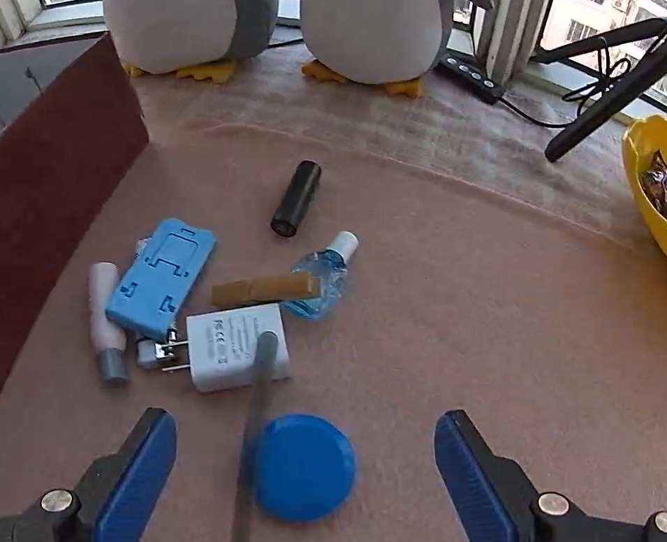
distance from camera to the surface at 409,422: 19.9 cm
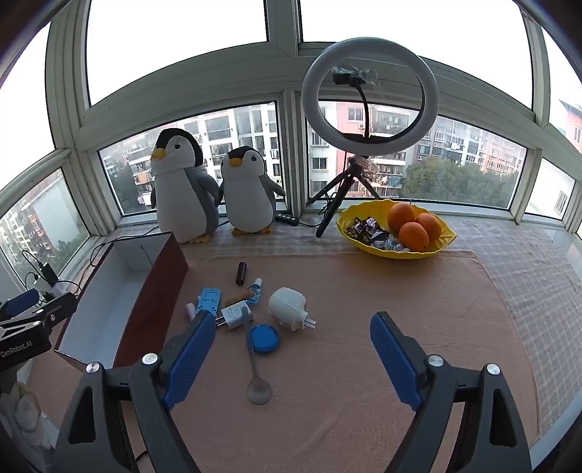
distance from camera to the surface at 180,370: 7.0 cm
